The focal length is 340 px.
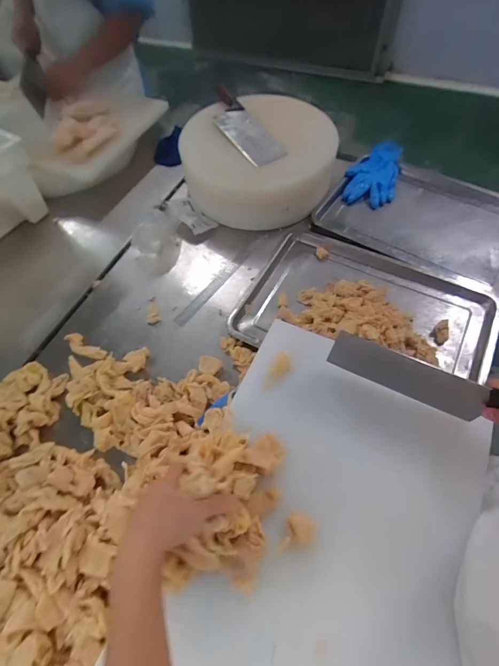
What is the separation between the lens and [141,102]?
1.108 metres

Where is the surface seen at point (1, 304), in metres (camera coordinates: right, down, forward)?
(-0.602, -0.068, 0.821)

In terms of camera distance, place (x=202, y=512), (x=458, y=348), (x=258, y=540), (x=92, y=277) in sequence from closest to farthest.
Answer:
1. (x=202, y=512)
2. (x=258, y=540)
3. (x=458, y=348)
4. (x=92, y=277)

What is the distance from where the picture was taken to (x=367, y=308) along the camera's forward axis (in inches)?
27.42

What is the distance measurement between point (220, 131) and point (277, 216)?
272mm

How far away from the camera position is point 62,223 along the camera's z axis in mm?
934

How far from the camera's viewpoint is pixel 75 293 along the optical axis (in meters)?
0.782

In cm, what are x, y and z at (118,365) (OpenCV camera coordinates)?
(-26.1, 6.6, 67.6)

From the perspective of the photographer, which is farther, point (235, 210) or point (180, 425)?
point (235, 210)

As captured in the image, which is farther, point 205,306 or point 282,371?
point 205,306

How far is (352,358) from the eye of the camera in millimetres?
522

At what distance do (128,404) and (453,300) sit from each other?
27.86 inches

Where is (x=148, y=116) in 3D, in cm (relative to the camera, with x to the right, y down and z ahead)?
(-33.1, -70.8, 110.6)

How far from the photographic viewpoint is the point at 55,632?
0.454 metres

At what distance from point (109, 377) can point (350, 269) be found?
0.587 metres

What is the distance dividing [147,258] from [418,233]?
69.3 cm

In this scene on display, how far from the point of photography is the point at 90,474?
1.843ft

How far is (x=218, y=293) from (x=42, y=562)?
56.4cm

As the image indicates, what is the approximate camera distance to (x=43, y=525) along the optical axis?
514 mm

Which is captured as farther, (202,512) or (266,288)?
(266,288)

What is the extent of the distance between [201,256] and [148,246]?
0.134m

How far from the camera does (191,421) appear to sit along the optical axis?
1.857 feet

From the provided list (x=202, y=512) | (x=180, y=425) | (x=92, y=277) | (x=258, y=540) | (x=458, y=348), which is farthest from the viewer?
(x=92, y=277)
